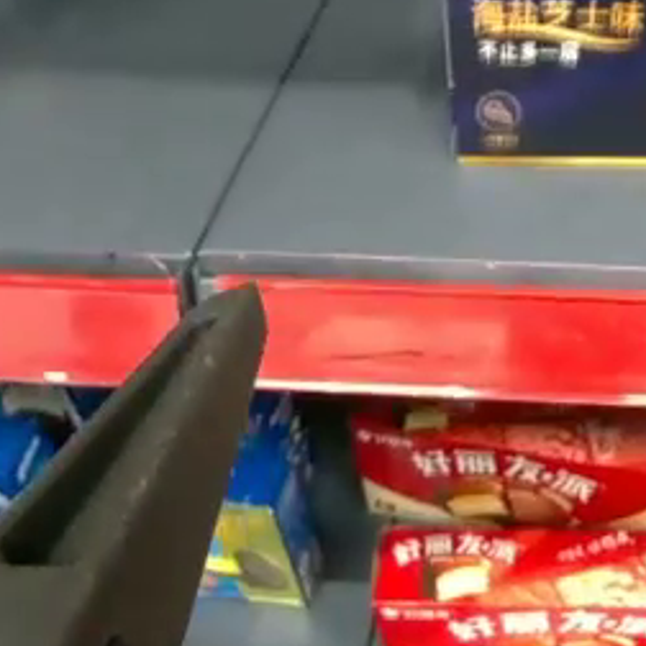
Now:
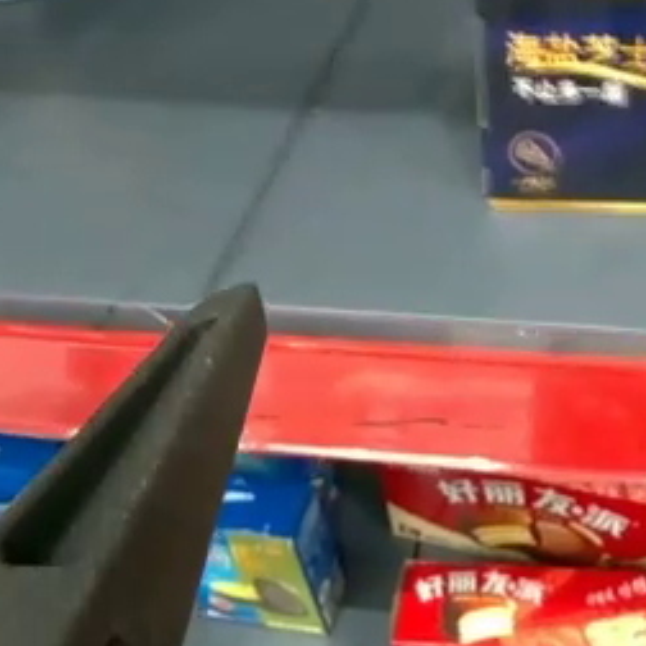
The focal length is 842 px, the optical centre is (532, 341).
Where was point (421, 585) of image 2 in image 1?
[399, 549]
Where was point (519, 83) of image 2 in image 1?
[485, 45]
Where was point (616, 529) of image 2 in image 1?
[584, 493]
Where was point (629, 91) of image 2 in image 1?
[584, 51]
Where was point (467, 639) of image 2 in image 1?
[445, 596]
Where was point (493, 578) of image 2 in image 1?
[468, 539]
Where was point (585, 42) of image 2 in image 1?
[545, 5]
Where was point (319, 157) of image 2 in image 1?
[297, 124]
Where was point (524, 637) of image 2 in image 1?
[498, 592]
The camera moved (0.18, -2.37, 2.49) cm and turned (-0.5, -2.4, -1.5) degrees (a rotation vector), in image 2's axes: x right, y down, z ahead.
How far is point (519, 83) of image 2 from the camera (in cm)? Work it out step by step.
In image 1: (485, 45)
Lens distortion: small
Corrected for the turn = (485, 45) rotated by (0.5, 2.4, 1.5) degrees = (528, 36)
Parallax in y = 36 − 83 = -47 px
Pixels from centre = 36 − 341 = -305 px
Depth = (focal length × move down − pixels from centre × move ahead) / parallax = (842 × (-2.37) − (-305) × 2.49) / (-47) = (-1995.54 − (-759.45)) / (-47) = -1236.09 / (-47) = 26.3 cm
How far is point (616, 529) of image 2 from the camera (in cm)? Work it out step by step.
In image 1: (584, 493)
Lens distortion: small
Corrected for the turn = (584, 493) rotated by (0.5, 2.4, 1.5) degrees = (615, 488)
Parallax in y = 488 − 529 = -41 px
Pixels from centre = 488 − 341 = 147 px
Depth = (focal length × move down − pixels from centre × move ahead) / parallax = (842 × (-2.37) − 147 × 2.49) / (-41) = (-1995.54 − 366.03) / (-41) = -2361.57 / (-41) = 57.6 cm
